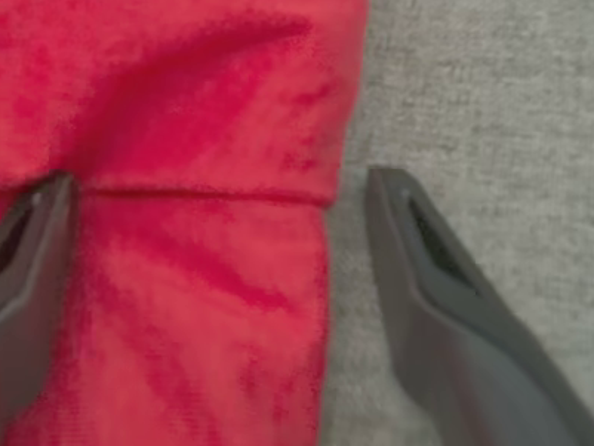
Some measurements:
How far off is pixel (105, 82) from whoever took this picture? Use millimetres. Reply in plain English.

In this image, the depth of pixel (105, 82) is roughly 89 millimetres.

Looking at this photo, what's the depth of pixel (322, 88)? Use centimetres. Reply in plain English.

The distance between the lens and pixel (322, 88) is 9 centimetres.

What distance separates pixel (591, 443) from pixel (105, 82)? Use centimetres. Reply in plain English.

Between pixel (591, 443) and pixel (105, 82), the distance is 6 centimetres.

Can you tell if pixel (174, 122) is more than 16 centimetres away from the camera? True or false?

false

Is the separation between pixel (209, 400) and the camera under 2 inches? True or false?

false

